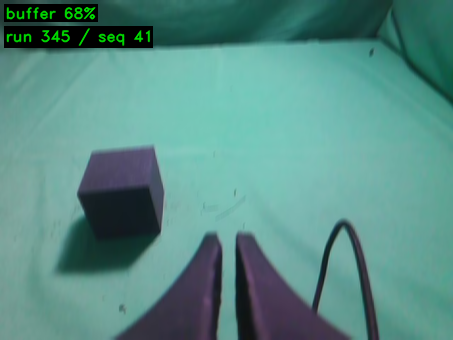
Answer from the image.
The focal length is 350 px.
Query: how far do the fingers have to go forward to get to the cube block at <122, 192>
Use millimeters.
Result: Roughly 127 millimetres.
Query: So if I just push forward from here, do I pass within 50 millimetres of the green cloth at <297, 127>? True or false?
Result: false
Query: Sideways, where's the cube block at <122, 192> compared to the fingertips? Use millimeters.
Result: Around 74 millimetres left.
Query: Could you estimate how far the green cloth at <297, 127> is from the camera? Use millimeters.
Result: It's roughly 413 millimetres from the lens.
